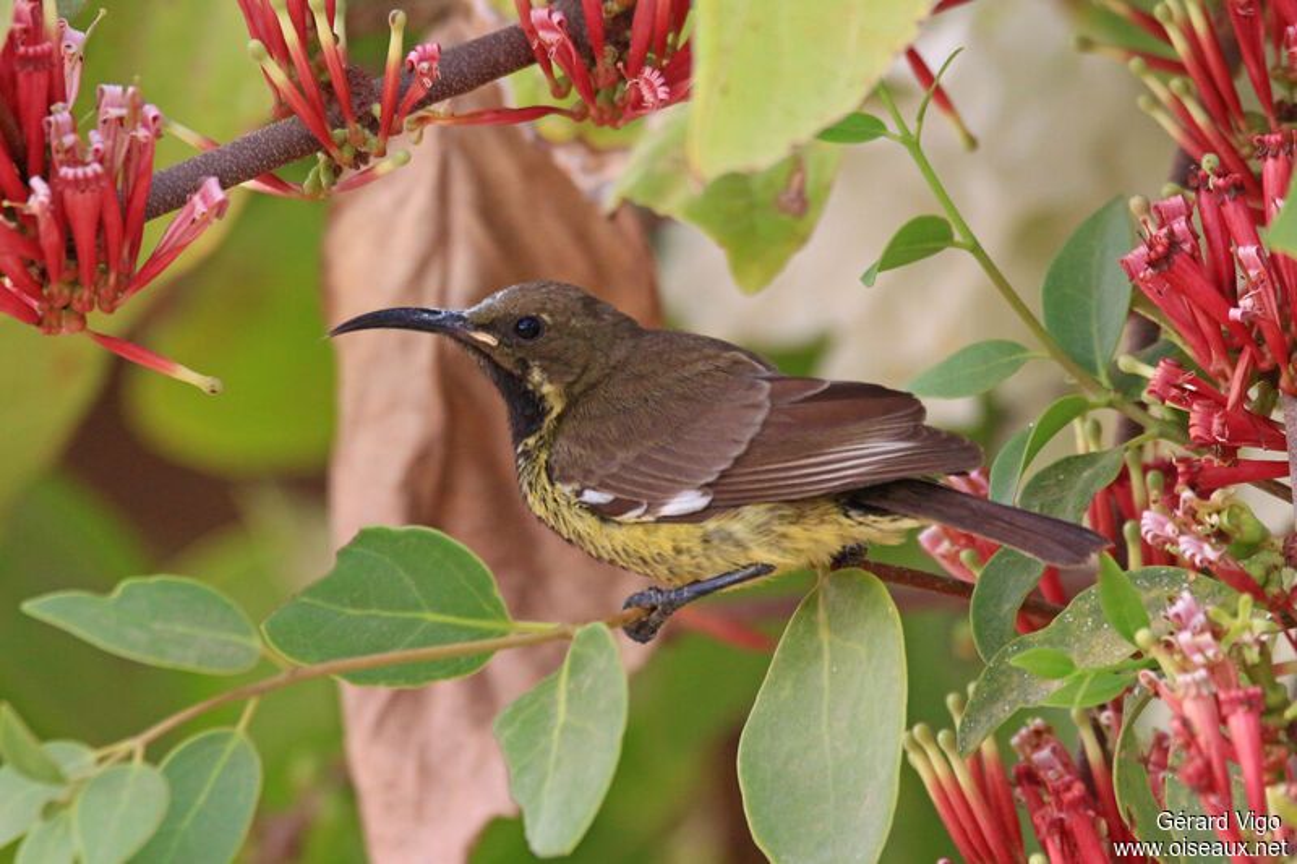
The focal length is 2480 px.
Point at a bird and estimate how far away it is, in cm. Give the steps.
Pixel: (712, 449)
Opposite edges: (329, 333), (1095, 560)
Size in pixels = √((1095 − 329)² + (560 − 333)²) = 799 px
Real size ≈ 11.0 cm
Distance from the camera = focal length × real size / size in pixels = 2480 × 11.0 / 799 = 34.1 cm
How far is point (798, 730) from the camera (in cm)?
29.0
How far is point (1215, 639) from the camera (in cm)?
26.0
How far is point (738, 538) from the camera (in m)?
0.335
